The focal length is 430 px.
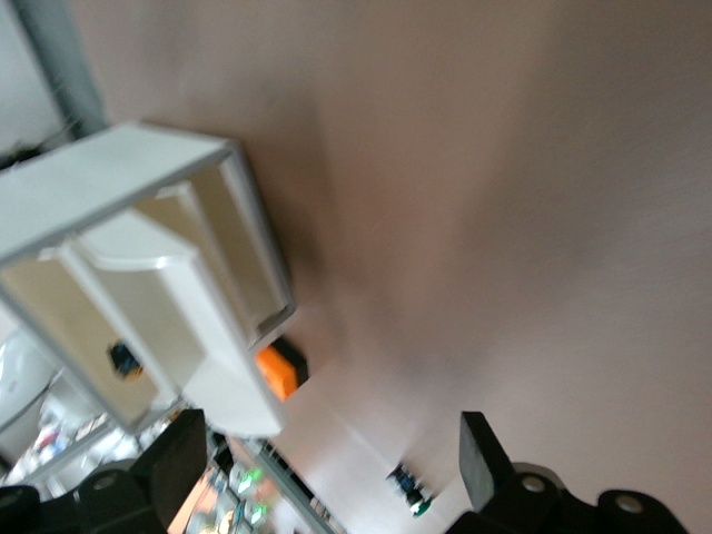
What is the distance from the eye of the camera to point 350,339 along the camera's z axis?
60.8 centimetres

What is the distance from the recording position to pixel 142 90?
65.5cm

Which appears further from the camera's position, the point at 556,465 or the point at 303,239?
the point at 303,239

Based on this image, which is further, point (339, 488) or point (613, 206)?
point (339, 488)

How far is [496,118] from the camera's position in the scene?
27.7 cm

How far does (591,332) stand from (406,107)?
0.704ft

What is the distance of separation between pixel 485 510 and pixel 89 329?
525 millimetres

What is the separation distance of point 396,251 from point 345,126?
0.128 meters

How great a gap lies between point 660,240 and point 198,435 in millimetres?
259

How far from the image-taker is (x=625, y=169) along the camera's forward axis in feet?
0.782

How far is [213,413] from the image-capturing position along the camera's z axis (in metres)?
0.562

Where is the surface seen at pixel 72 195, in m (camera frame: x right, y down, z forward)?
(-0.316, -0.084, 0.471)

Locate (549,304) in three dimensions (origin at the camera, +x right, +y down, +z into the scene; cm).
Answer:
(14.4, 2.5, 32.7)

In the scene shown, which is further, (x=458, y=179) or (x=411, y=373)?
(x=411, y=373)

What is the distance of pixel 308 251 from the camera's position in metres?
0.558

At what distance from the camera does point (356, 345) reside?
0.605 meters

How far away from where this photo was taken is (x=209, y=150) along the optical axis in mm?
503

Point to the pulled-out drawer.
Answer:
(145,288)
